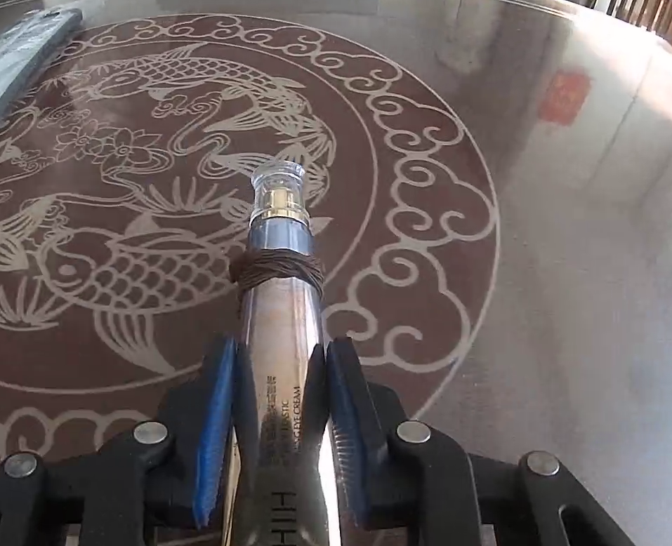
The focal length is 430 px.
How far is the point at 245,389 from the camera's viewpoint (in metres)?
0.10

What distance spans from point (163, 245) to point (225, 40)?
0.559 feet

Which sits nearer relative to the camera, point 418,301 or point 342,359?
point 342,359

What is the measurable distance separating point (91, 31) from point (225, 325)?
0.889 feet

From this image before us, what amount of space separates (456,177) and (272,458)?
14.6cm

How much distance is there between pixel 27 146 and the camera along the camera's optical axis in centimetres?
17.2

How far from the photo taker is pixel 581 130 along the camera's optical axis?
9.06 inches

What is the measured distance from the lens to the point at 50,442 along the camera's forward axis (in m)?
0.10

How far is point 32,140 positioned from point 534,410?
0.25 metres

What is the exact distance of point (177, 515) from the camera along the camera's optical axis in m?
0.06

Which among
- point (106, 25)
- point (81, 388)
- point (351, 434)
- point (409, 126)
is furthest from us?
point (106, 25)

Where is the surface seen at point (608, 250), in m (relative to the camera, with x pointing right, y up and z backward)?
(0.129, 0.008, -0.175)

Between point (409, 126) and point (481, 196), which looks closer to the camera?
point (481, 196)

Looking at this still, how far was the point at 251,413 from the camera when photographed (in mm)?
96

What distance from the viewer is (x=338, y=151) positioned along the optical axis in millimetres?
188

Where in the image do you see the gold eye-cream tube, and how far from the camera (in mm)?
[280,320], 112 mm

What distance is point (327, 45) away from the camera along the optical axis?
0.25 m

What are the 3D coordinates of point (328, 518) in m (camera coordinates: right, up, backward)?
(0.000, -0.053, -0.083)
